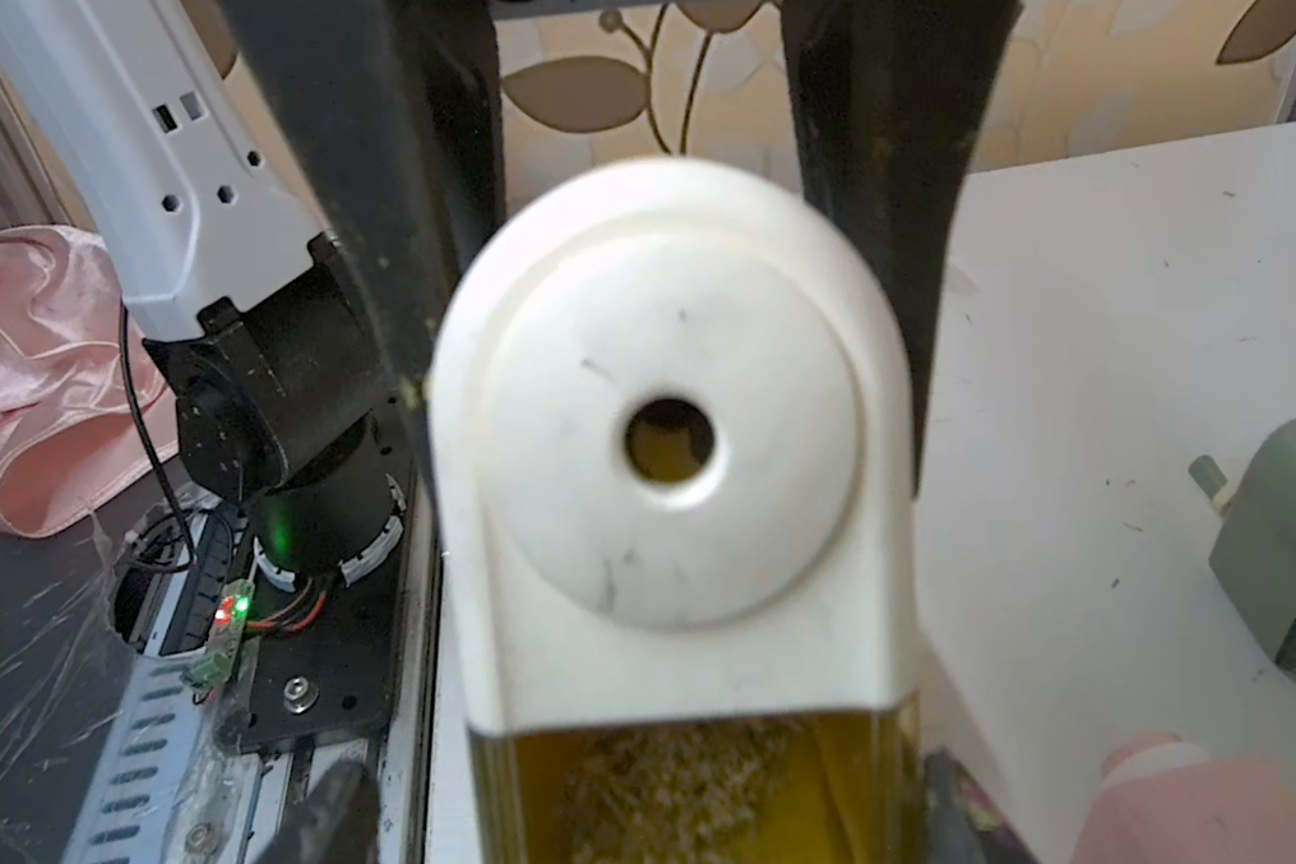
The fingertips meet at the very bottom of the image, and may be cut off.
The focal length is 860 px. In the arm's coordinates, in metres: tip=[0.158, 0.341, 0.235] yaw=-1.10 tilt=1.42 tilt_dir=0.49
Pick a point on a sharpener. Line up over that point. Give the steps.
Sharpener: at (671, 628)
Where the gripper would land: (652, 820)
Error right in the image ≈ 0.005 m
Error up in the image ≈ 0.004 m
Image right, in the arm's axes = (cos(yaw), sin(yaw)) = (cos(-1.10), sin(-1.10)) = (0.454, -0.891)
Image up, in the arm's axes = (-sin(yaw), cos(yaw)) = (0.891, 0.454)
Move = error right × image right + error up × image up = 0.005 × (0.454, -0.891) + 0.004 × (0.891, 0.454) = (0.006, -0.003) m
Target = tip + move = (0.158, 0.341) + (0.006, -0.003) = (0.164, 0.338) m
Length of the move = √(0.006² + (-0.003)²) = 0.007 m
Lined up already (within 0.02 m)? 0.007 < 0.02, so yes
